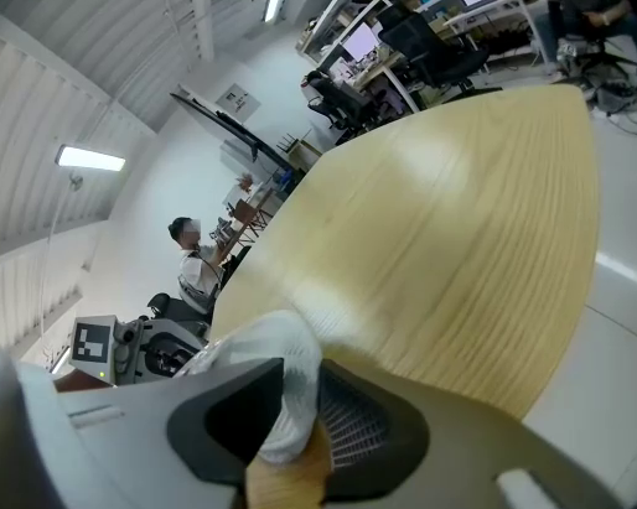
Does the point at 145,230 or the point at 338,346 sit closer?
the point at 338,346

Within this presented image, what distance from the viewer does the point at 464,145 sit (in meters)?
0.15

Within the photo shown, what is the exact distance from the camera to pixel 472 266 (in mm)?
96

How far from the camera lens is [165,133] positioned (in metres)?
2.27

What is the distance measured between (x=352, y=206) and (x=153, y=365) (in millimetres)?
355

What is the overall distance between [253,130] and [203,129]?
856mm

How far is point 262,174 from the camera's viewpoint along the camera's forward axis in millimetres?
2326

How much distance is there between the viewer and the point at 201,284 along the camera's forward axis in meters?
1.45

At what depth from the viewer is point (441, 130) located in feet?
0.62

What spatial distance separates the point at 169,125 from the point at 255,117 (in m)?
1.49

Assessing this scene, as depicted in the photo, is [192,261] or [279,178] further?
[279,178]

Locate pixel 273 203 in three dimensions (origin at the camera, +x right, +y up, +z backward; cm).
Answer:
(-66.1, 75.8, -268.8)

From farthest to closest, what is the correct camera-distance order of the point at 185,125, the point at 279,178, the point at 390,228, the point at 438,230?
1. the point at 185,125
2. the point at 279,178
3. the point at 390,228
4. the point at 438,230

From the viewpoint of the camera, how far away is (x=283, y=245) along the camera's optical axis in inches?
14.32

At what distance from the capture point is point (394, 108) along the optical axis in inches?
88.69

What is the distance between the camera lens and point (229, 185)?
9.457ft

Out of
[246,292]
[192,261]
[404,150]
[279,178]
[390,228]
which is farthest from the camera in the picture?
[279,178]

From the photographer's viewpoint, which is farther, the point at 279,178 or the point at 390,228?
the point at 279,178

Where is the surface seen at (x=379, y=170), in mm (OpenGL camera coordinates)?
(86, 118, -248)

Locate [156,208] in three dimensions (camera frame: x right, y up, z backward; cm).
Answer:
(-268.4, 82.0, -248.7)

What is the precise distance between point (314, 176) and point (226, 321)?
17.08 inches

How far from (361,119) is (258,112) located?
1.75 m

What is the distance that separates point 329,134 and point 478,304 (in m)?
3.80
